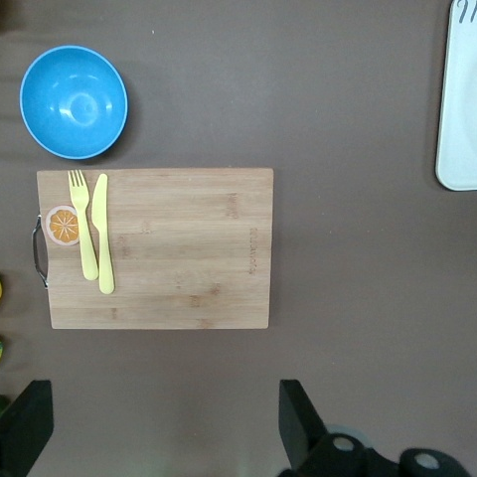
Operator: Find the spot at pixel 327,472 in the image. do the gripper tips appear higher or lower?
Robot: higher
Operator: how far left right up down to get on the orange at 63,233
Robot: 17.3cm to the left, then 4.2cm up
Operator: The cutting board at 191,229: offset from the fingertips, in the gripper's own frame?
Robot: 1.0cm to the right, then 4.8cm up, then 39.1cm forward
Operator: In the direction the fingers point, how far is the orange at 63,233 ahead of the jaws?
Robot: approx. 38.9cm
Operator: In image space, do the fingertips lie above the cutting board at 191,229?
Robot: no
